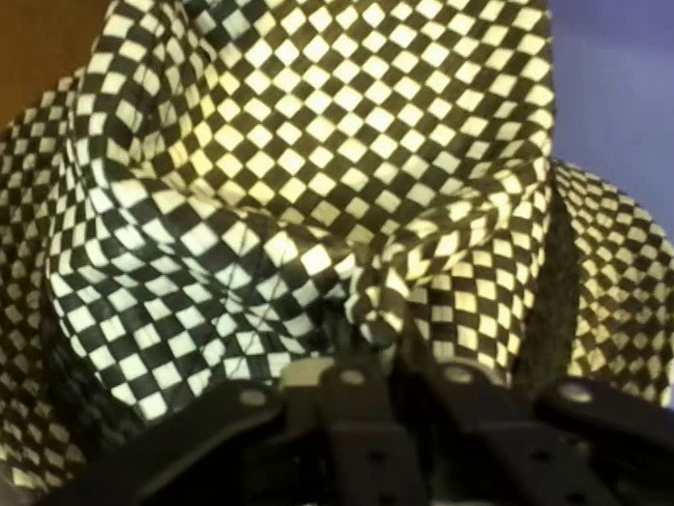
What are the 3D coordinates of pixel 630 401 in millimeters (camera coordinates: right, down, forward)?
(48, 25, 125)

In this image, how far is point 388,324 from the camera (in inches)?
5.91

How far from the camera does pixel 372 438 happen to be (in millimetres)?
102

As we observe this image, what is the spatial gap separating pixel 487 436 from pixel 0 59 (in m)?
0.251

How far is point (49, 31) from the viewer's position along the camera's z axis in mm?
290

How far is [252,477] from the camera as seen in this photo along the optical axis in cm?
12.0

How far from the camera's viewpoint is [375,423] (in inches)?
4.23

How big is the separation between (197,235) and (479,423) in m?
0.072

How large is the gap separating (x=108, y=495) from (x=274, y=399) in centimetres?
3.5

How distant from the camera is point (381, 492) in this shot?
90mm

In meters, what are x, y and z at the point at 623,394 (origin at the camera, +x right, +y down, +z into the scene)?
(0.047, 0.024, 0.127)

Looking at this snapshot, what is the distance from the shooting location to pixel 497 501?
0.099m

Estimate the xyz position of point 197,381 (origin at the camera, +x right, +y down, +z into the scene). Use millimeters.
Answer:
(-34, 31, 169)

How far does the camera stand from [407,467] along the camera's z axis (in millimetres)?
97

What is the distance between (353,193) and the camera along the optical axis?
189mm

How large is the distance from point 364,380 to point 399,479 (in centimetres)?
3.4
